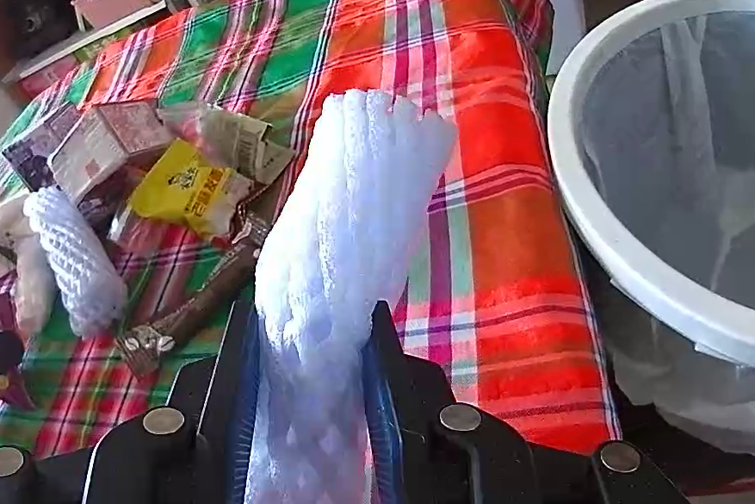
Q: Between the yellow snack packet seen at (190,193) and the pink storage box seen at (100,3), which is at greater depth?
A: The pink storage box.
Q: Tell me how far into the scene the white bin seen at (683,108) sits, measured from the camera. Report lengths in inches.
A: 10.5in.
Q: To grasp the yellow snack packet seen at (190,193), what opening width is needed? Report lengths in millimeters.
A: 35mm.
